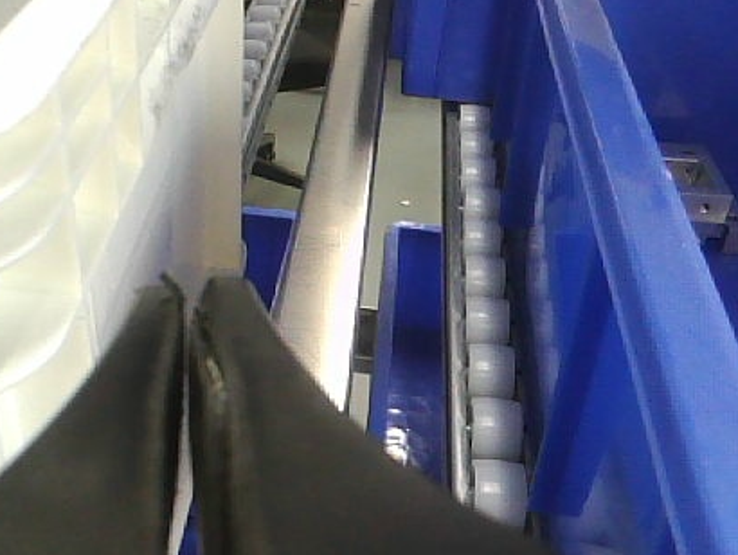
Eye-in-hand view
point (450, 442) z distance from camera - 15.2 in
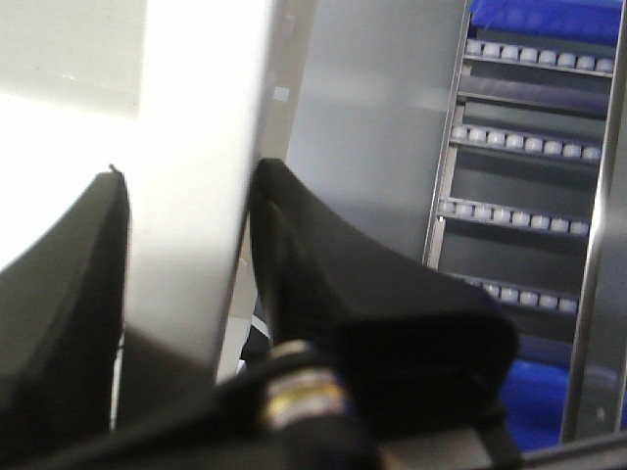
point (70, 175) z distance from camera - 10.8 in
